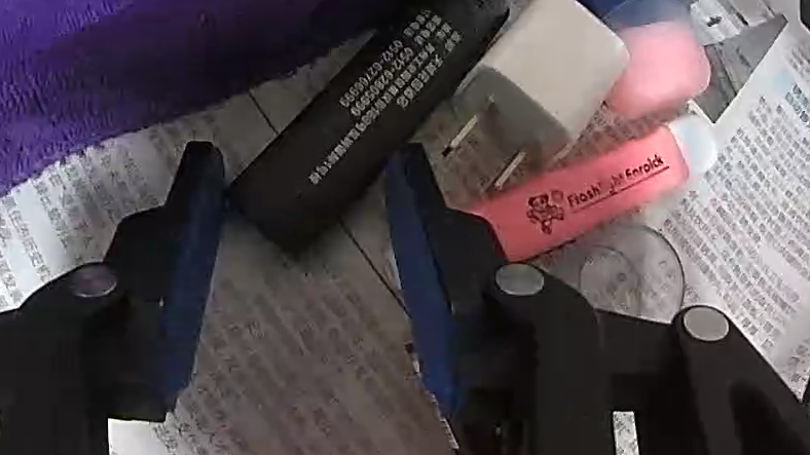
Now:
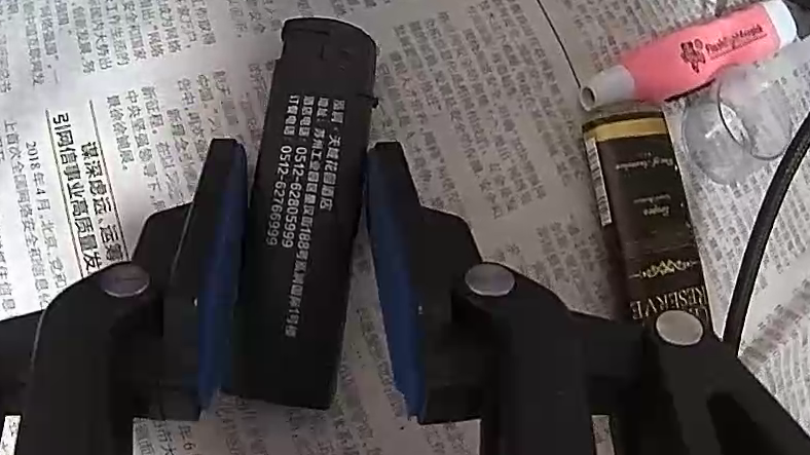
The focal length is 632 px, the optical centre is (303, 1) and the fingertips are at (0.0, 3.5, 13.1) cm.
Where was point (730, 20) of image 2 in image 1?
[610, 156]
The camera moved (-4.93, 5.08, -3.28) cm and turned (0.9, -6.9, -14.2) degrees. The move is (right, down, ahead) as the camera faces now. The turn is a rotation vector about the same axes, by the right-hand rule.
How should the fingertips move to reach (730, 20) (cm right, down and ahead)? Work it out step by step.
Same point in image 1: (610, 156)
Lens distortion: too large to triangulate
Estimated depth ≈ 14.8 cm
Right of the camera ≈ 12.0 cm
Down from the camera ≈ 0.5 cm
Offset = (right, down, depth) - fingertips = (12.0, 0.5, 14.8) - (0.0, 3.5, 13.1) = (12.0, -3.0, 1.7) cm
If I closed now, would that point be between the fingertips? no
